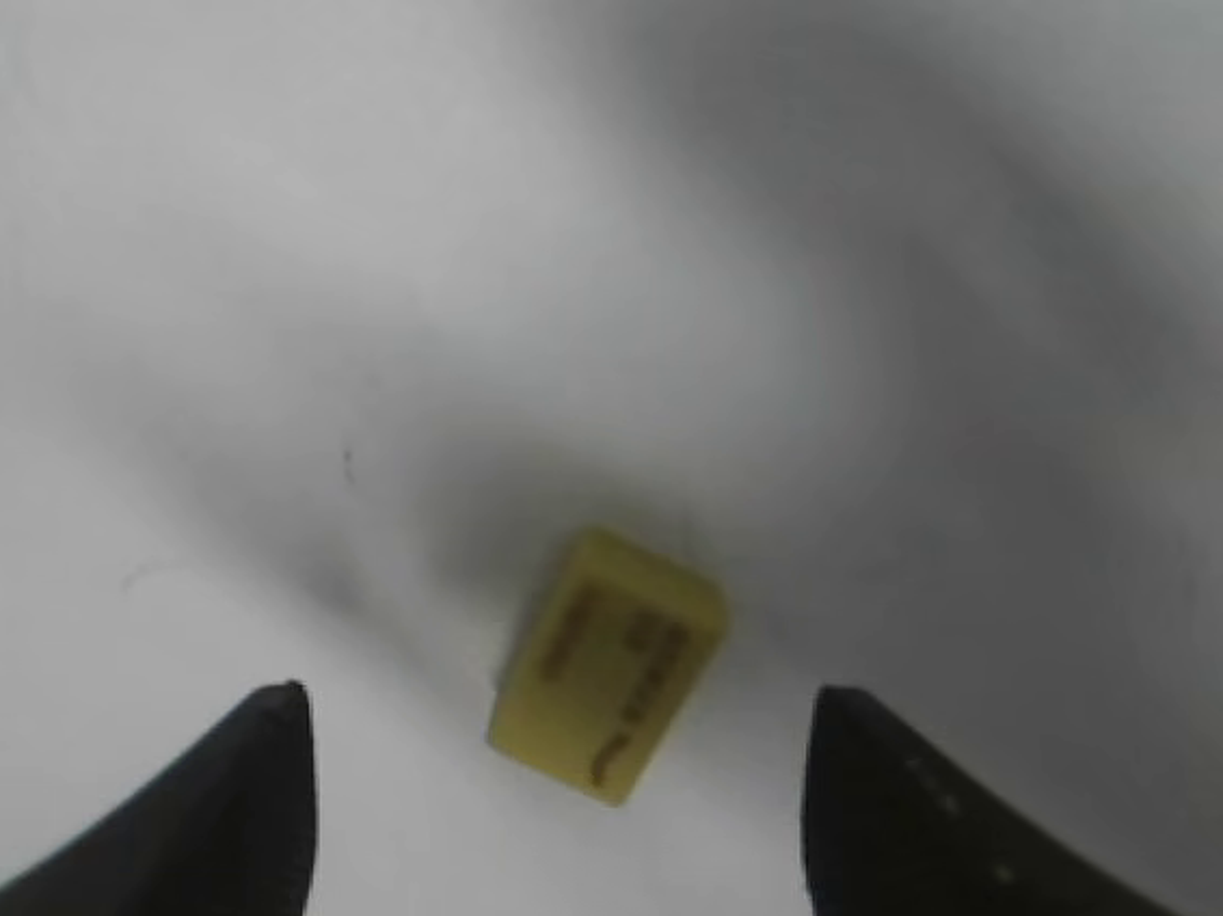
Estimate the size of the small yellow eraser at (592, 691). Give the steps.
Physical size ≈ 3.5 cm
Opposite edges: (550, 775), (661, 555)
Size in the image = √((661 - 550)² + (775 - 555)²) = 246 px
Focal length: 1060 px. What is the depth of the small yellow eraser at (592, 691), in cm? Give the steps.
Depth = focal length × physical size / size in the image = 1060 × 3.5 / 246 = 15.1 cm
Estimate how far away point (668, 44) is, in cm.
12.3
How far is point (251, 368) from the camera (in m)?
0.14
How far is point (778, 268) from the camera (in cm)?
13.1
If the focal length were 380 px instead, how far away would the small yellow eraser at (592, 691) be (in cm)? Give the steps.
Depth = focal length × physical size / size in the image = 380 × 3.5 / 246 = 5.4 cm
